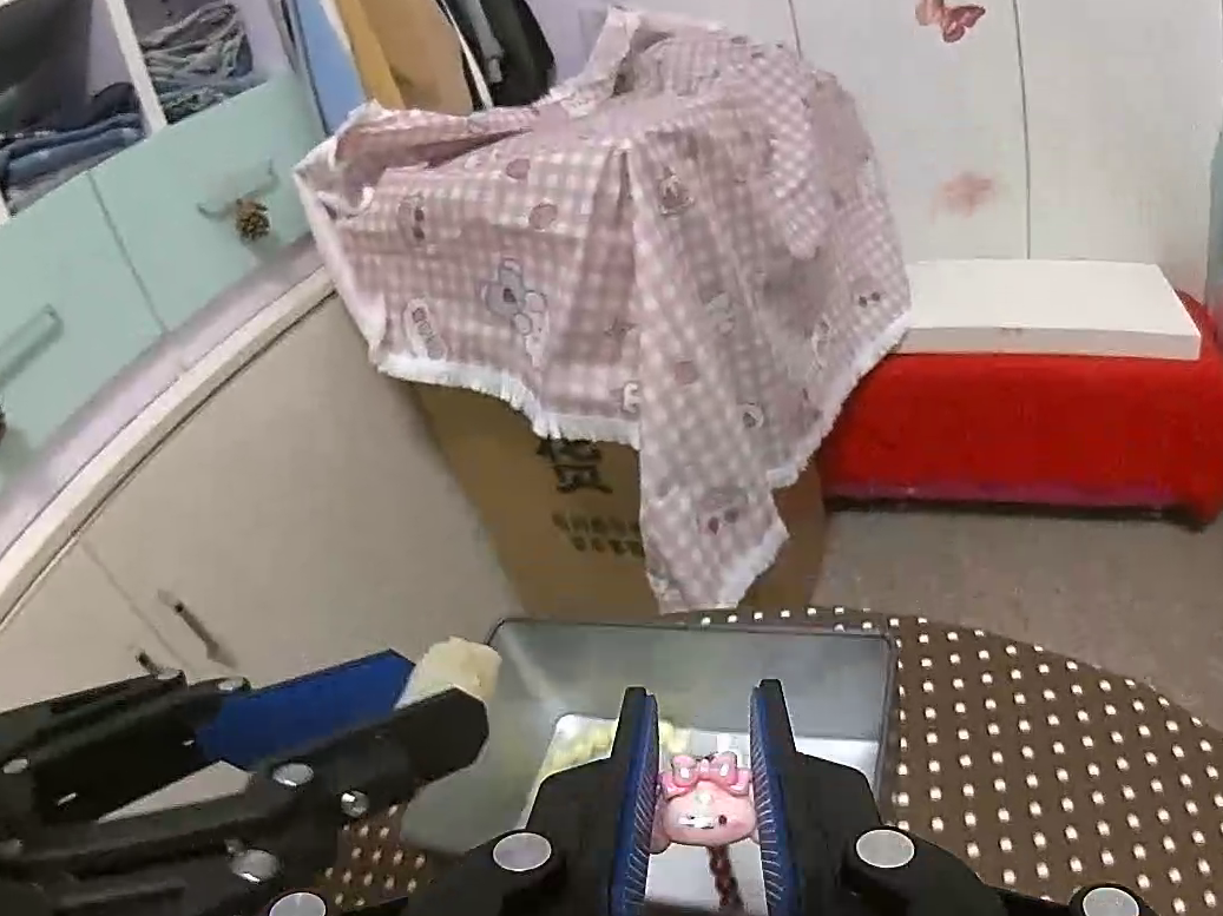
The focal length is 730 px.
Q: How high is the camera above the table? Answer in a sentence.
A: It's 24.4 cm up.
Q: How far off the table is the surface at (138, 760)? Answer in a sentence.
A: Its height is 15.5 cm.
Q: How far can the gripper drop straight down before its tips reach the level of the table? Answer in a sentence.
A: The tips are 13.3 cm up.
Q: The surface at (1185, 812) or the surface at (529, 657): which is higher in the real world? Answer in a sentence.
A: It's the surface at (529, 657).
